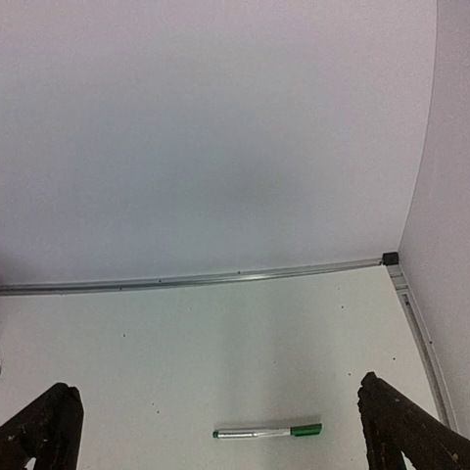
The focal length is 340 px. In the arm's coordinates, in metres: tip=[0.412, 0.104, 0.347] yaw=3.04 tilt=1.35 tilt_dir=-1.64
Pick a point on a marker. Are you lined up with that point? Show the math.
Marker: pixel (266, 433)
Where the gripper would land if lowered vertically: below the image
Error right in the image ~ 0.010 m
Error up in the image ~ 0.093 m
Image right, in the arm's axes = (cos(yaw), sin(yaw)) = (cos(3.04), sin(3.04)) = (-0.995, 0.101)
Image up, in the arm's axes = (-sin(yaw), cos(yaw)) = (-0.101, -0.995)
Move = error right * image right + error up * image up = 0.010 * (-0.995, 0.101) + 0.093 * (-0.101, -0.995) = (-0.019, -0.092) m
Goal = tip + move = (0.412, 0.104) + (-0.019, -0.092) = (0.393, 0.012) m
Distance to move = sqrt((-0.019)**2 + (-0.092)**2) = 0.094 m
Lined up (within 0.02 m)? 0.094 >= 0.02, so no
